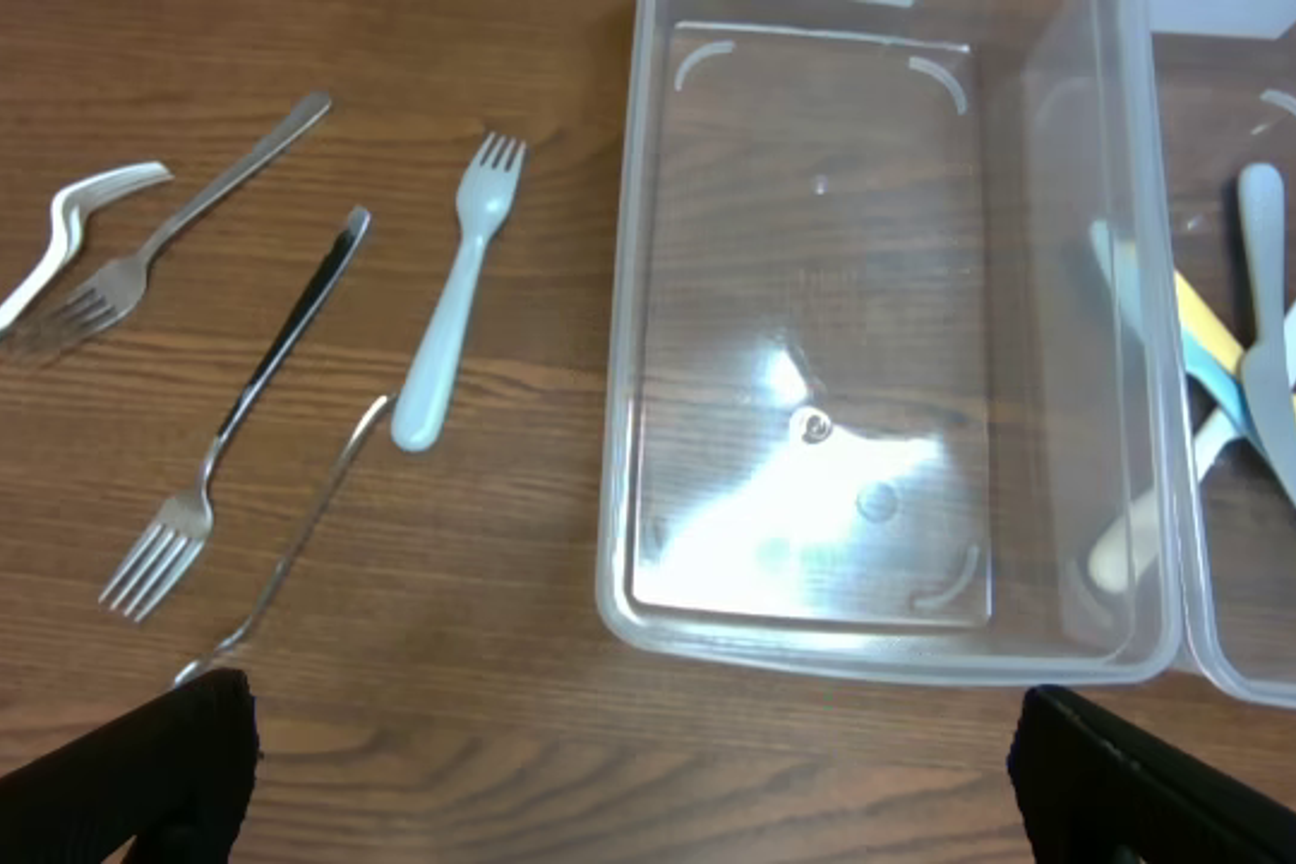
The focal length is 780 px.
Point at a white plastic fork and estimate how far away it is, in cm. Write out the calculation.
Position in the image: (483, 200)
Endpoints: (405, 450), (503, 138)
Span in pixels = √((503 - 405)² + (450 - 138)²) = 327 px
Physical span ≈ 15.9 cm
Depth = focal length × physical span / span in pixels = 780 × 15.9 / 327 = 37.9 cm
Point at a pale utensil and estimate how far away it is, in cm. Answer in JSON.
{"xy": [104, 188], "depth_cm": 36.0}
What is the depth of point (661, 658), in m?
0.33
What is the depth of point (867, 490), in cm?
34.8
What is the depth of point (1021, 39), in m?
0.39
